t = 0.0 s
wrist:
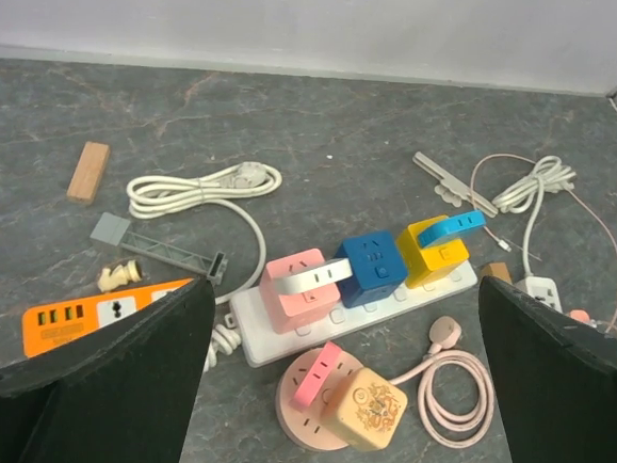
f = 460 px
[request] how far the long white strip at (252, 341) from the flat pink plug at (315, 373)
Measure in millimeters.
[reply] 87 mm
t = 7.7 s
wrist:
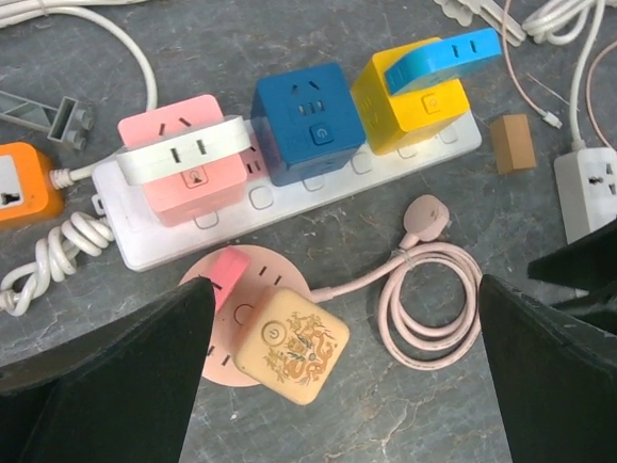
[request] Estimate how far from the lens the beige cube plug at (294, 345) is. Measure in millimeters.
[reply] 280 mm
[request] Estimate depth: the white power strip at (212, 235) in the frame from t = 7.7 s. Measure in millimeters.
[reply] 336 mm
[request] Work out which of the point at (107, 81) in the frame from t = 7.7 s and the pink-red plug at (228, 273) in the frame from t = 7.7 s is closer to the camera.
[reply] The pink-red plug at (228, 273) in the frame from t = 7.7 s
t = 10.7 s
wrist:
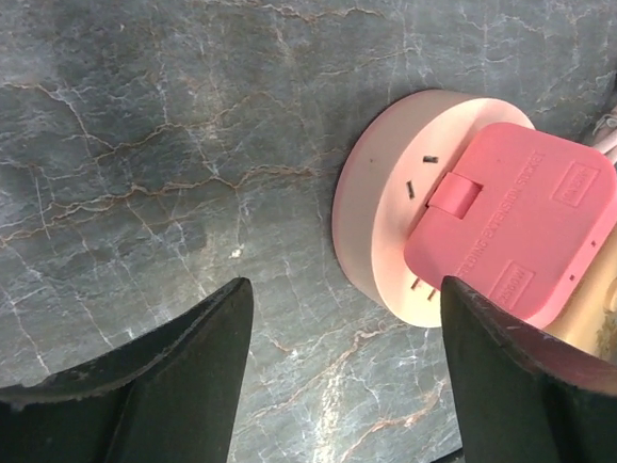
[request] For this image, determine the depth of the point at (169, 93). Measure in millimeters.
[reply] 146 mm
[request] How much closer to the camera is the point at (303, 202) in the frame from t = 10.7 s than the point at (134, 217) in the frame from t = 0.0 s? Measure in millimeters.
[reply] 355 mm
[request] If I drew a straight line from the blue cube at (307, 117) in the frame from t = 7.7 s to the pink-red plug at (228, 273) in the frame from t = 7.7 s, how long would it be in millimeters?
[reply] 109 mm
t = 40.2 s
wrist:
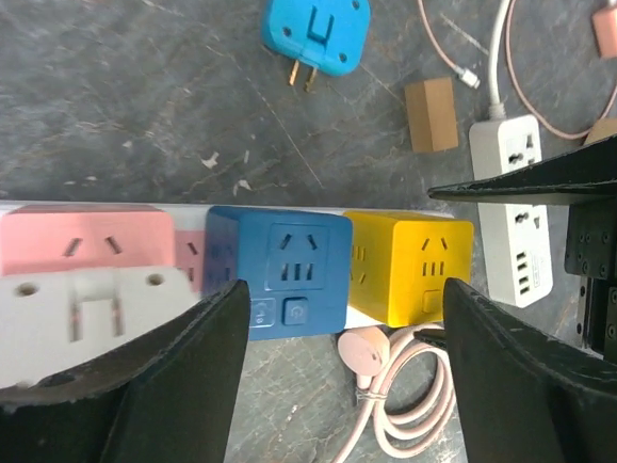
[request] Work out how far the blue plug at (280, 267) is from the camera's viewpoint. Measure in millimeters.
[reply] 215 mm
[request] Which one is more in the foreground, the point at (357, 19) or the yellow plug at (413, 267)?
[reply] The yellow plug at (413, 267)
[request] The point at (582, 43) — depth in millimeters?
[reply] 416 mm
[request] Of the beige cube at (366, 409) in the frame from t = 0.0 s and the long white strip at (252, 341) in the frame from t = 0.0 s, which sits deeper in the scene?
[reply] The long white strip
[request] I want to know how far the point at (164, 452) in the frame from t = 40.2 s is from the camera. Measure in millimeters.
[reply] 82 mm
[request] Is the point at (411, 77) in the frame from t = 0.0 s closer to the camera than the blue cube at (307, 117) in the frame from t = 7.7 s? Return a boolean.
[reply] False
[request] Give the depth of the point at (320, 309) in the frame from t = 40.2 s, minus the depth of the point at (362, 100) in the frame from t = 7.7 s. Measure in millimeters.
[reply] -121 mm
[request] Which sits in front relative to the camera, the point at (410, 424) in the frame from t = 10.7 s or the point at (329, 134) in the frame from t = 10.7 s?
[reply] The point at (329, 134) in the frame from t = 10.7 s
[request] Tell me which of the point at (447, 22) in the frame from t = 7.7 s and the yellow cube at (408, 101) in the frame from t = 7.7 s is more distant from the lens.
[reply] The point at (447, 22) in the frame from t = 7.7 s
